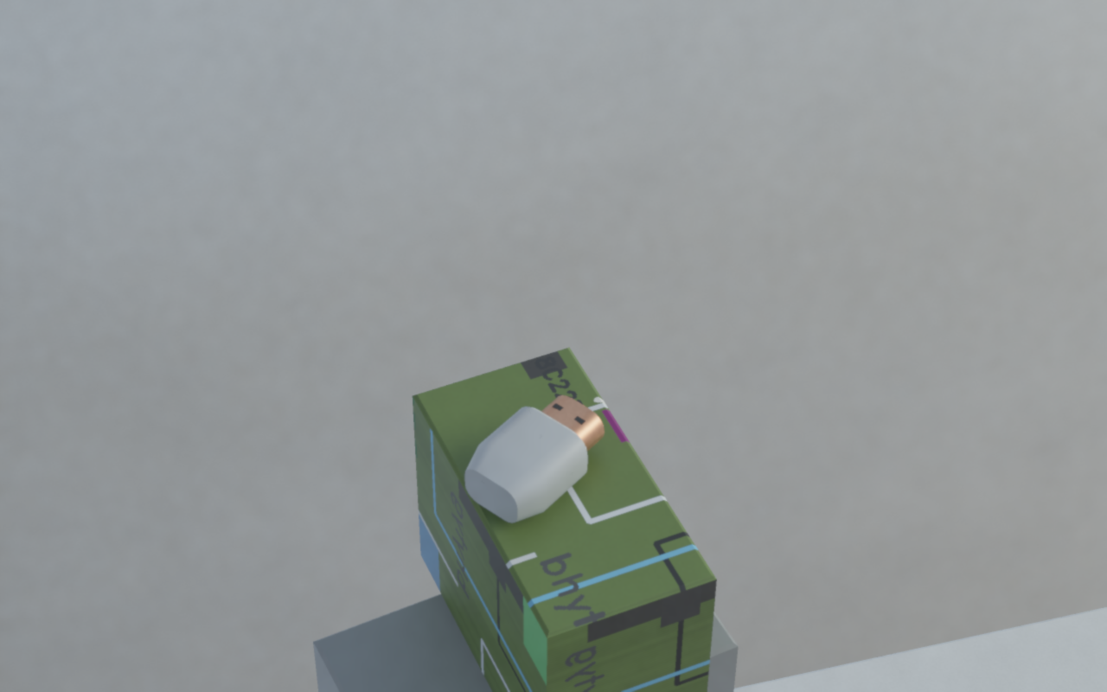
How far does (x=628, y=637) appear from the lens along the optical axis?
0.429m

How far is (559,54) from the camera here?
0.793 m

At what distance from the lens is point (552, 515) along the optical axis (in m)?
0.438

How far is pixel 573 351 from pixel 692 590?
0.471m

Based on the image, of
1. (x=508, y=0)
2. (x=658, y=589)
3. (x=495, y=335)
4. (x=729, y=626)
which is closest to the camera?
(x=658, y=589)

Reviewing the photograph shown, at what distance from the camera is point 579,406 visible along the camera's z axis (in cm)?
44.4

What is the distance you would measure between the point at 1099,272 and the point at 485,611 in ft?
1.805

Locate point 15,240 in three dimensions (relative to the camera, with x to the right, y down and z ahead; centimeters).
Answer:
(-18.2, -3.6, 78.6)

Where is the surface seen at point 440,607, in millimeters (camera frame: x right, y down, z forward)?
(-24, 55, 486)

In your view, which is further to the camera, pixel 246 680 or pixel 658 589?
pixel 246 680

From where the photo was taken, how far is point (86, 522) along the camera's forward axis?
88.9 cm

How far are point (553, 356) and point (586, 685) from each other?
2.78 inches

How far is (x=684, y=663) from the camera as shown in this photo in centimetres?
44.2

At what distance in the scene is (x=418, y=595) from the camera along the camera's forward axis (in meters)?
0.973

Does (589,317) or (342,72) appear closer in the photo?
(342,72)

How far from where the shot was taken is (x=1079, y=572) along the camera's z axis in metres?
1.091

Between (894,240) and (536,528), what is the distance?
49.0cm
